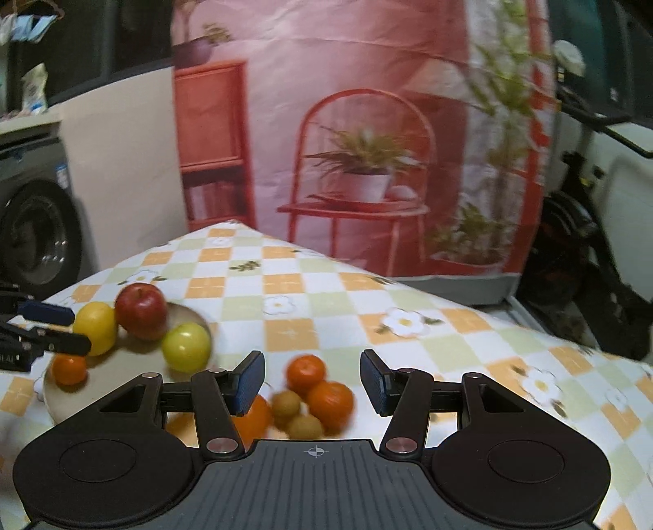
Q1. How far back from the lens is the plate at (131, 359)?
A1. 27.8 cm

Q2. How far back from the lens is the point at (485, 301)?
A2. 111.6 cm

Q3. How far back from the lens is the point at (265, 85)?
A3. 67.2 cm

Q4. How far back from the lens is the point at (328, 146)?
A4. 77.8 cm

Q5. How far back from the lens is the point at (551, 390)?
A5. 23.4 cm

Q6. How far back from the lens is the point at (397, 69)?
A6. 66.8 cm

